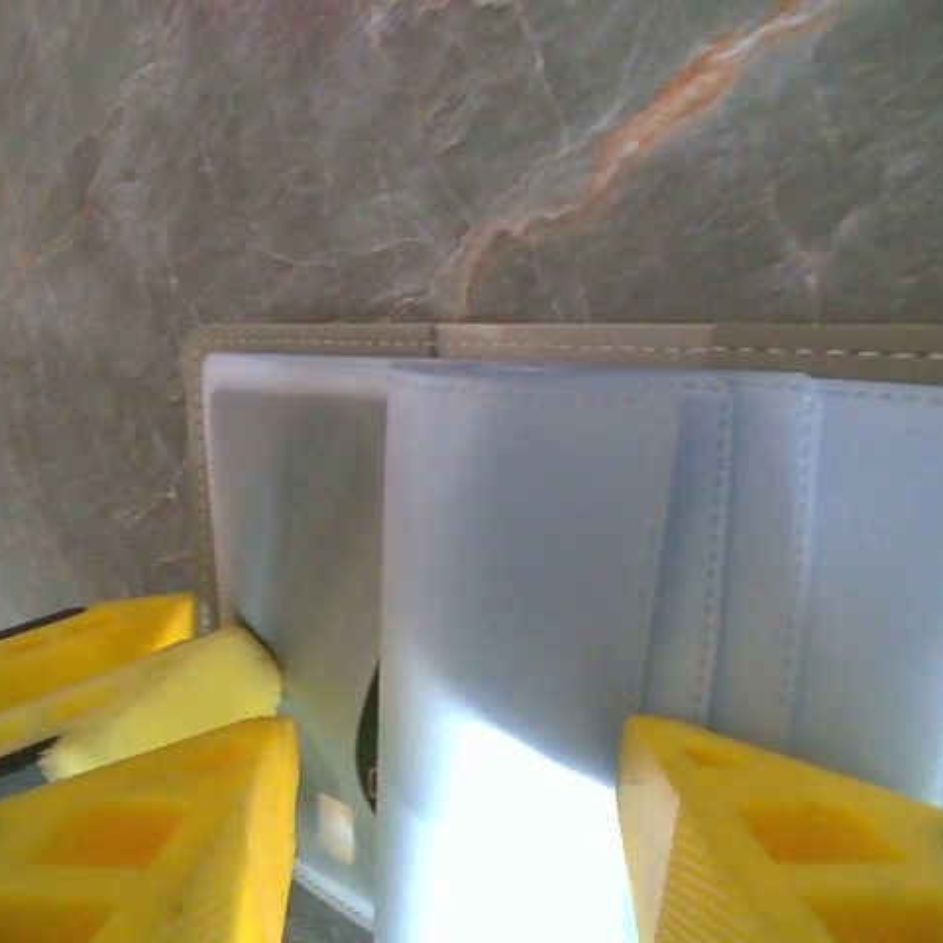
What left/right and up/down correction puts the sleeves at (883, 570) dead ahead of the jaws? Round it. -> 4 cm to the right and 3 cm up.
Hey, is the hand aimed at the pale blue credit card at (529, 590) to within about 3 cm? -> Yes.
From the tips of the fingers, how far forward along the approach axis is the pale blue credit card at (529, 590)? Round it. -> 1 cm.
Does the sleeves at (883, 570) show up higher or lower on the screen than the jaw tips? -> Higher.
